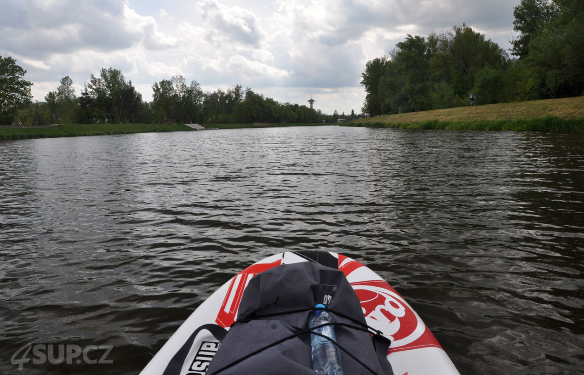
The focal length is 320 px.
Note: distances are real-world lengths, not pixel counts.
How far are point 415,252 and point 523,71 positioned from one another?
4958cm

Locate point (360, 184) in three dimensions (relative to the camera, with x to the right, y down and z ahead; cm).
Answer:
(212, -9, 1000)

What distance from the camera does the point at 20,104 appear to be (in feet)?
204

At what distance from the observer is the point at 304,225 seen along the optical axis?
21.1 ft

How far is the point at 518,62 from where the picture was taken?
4716 centimetres

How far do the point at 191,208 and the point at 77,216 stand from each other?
2.52 meters

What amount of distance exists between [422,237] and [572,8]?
38501 mm

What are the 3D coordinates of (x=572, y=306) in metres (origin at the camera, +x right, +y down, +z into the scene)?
(2.97, 1.26, 3.44)

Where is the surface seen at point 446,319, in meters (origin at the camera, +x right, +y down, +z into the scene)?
(1.59, 1.35, 3.34)

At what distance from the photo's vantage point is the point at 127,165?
16.1 meters

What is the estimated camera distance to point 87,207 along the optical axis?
8211 millimetres

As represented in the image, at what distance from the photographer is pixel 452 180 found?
1002 cm

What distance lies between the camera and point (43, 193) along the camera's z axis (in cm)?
1002

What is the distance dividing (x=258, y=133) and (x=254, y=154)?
39099 millimetres

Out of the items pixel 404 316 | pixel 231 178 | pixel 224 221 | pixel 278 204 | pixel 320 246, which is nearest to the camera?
pixel 404 316

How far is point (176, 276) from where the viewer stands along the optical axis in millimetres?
4461

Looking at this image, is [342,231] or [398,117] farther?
[398,117]

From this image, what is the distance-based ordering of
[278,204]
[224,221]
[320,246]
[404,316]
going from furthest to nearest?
[278,204] → [224,221] → [320,246] → [404,316]

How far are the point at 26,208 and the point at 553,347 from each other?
35.1ft

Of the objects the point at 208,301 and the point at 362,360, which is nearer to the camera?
the point at 362,360

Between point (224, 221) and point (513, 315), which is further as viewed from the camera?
point (224, 221)

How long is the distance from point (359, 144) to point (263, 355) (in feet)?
78.1

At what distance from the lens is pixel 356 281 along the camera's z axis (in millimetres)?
3227
